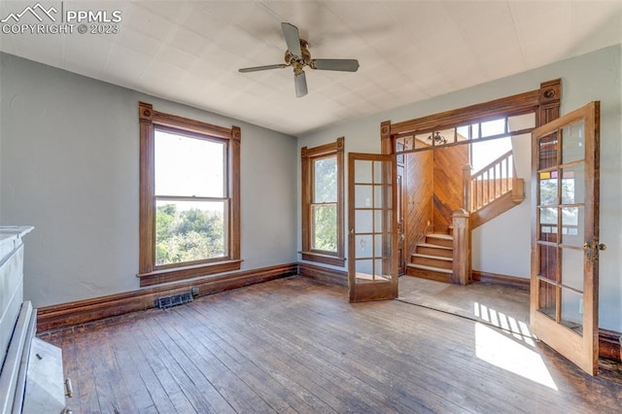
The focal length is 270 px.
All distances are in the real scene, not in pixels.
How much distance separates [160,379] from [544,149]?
401 centimetres

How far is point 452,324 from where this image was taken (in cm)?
298

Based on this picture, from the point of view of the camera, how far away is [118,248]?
321 cm

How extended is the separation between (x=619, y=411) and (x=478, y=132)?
2776mm

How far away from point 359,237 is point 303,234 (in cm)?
147

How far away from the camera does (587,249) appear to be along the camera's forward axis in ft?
6.81

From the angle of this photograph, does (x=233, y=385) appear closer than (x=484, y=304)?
Yes

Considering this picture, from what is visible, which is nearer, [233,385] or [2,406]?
[2,406]

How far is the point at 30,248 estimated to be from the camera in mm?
2668

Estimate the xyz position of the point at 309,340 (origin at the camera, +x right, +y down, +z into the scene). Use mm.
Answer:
(-14, 1307, 2607)

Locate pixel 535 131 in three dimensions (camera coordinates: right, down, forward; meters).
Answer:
(2.30, -0.77, 2.73)

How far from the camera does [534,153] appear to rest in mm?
2758

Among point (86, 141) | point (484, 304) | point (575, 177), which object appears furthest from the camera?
point (484, 304)

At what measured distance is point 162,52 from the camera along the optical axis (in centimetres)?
257

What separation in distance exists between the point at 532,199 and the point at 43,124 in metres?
5.16

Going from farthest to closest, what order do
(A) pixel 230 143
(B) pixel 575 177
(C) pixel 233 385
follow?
1. (A) pixel 230 143
2. (B) pixel 575 177
3. (C) pixel 233 385

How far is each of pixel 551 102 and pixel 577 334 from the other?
2191 millimetres

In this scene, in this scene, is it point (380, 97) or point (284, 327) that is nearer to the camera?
point (284, 327)

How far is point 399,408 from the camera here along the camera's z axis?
5.60ft

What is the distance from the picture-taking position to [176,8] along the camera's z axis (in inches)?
79.8

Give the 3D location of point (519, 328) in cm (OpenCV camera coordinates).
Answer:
(222, 130, 284)

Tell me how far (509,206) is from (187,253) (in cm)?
542

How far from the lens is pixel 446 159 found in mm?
6633
